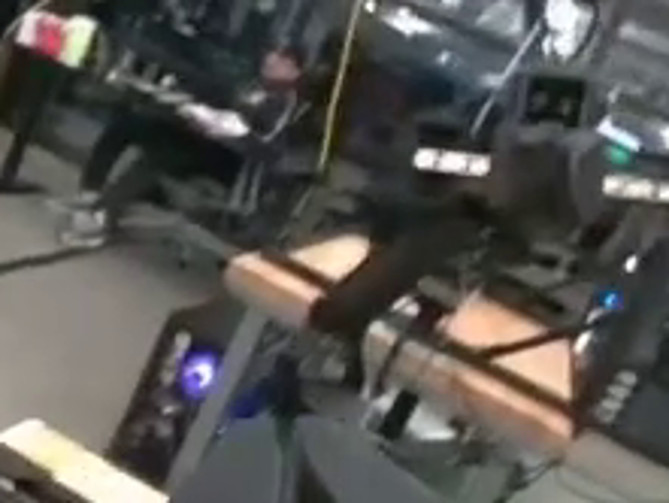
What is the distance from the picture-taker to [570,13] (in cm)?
465.0

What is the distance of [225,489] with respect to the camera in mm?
84

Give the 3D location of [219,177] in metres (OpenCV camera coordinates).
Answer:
(-0.548, -0.345, 4.599)

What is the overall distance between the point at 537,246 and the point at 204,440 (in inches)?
63.26

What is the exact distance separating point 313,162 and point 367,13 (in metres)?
0.738

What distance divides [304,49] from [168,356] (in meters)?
2.345

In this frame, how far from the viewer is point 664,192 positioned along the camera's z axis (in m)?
0.686

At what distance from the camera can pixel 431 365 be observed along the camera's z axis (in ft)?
6.512

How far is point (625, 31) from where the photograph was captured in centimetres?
464.8

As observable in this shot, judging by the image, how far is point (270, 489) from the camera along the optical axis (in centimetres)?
8.4

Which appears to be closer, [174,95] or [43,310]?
[43,310]

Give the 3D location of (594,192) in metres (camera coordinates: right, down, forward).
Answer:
(0.163, -0.037, 0.653)

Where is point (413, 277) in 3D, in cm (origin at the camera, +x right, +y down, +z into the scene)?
(6.6, 2.3, 87.9)

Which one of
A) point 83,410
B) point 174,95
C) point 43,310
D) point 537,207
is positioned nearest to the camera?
point 537,207

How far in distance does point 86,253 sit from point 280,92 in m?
1.170

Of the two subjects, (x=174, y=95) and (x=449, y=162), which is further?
(x=174, y=95)

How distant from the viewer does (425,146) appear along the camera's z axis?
69.6 cm

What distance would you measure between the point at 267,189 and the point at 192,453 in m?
2.415

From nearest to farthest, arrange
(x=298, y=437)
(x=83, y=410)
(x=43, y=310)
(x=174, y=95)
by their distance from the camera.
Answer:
(x=298, y=437) < (x=83, y=410) < (x=43, y=310) < (x=174, y=95)

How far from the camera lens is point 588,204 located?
0.650 metres

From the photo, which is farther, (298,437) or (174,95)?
(174,95)

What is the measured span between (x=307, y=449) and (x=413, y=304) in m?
1.971

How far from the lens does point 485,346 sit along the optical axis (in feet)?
7.152
